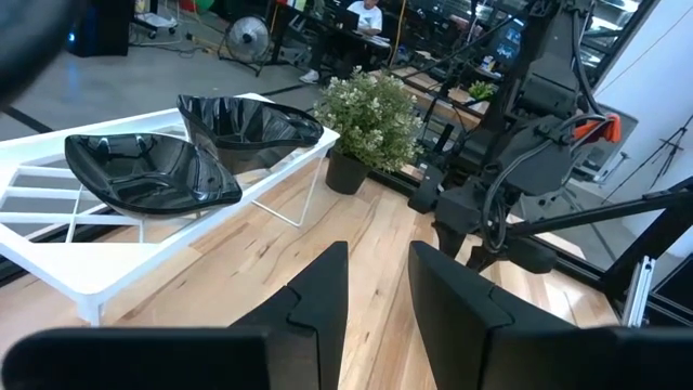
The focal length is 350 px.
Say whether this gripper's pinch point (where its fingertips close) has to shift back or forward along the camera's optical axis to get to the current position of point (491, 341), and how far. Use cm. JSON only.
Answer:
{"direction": "back", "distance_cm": 5.1}

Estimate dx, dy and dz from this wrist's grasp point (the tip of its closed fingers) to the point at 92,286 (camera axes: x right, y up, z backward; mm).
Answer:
(-139, -25, -65)

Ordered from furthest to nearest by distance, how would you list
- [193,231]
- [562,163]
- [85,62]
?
[85,62]
[562,163]
[193,231]

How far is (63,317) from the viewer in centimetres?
31.3

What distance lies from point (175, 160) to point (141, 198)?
4.6 cm

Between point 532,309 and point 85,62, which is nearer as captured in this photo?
point 532,309

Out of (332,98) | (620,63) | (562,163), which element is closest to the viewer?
(562,163)

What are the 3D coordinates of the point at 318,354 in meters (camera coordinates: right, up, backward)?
(-0.005, -0.026, -0.059)

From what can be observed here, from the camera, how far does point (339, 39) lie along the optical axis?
4147 mm

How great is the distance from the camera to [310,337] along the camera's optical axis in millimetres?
53

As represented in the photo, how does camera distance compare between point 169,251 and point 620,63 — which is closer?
point 169,251

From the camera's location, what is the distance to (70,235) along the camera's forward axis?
0.665 ft

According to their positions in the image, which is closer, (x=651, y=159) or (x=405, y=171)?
(x=405, y=171)

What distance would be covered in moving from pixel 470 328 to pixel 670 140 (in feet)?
15.676

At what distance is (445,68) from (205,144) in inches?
75.55

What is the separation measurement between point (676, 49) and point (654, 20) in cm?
34.9

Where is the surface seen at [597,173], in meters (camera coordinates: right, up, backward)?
(2.560, 0.257, -3.584)

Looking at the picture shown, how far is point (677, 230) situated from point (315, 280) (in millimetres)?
815

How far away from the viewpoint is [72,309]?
321mm

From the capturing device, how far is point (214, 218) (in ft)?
0.824

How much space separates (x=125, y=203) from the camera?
208 millimetres

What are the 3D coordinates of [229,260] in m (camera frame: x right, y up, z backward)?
(-0.148, -0.076, -0.432)

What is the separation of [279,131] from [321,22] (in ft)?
13.753

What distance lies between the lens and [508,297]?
6.9 centimetres

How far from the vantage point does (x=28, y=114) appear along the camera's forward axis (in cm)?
195.9

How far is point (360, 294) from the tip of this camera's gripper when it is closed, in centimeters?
37.1

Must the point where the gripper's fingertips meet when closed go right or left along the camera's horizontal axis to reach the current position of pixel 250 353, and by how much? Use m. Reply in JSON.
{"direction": "left", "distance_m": 0.020}
